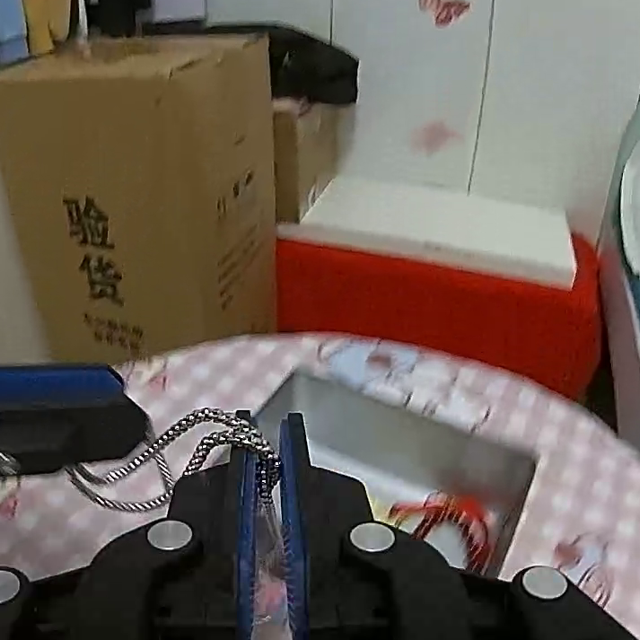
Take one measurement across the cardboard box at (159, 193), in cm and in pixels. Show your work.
True span ≈ 52.9 cm
Edges: (11, 215), (273, 177)
Span in pixels = √((273 − 11)² + (215 − 177)²) = 265 px
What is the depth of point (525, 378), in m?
1.177
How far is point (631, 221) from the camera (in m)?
1.035
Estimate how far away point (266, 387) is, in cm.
39.2
